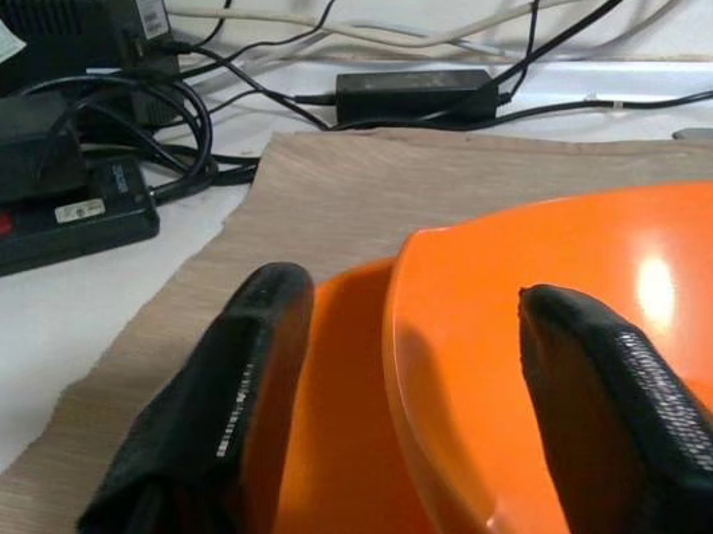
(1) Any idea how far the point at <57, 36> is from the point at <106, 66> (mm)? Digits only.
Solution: 38
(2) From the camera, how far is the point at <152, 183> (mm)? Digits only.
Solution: 364
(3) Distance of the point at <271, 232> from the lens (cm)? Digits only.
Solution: 30.7
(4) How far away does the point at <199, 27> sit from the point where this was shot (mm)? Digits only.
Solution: 479
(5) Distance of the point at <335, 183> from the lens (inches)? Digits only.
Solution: 13.7
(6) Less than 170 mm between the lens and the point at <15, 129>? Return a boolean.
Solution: False
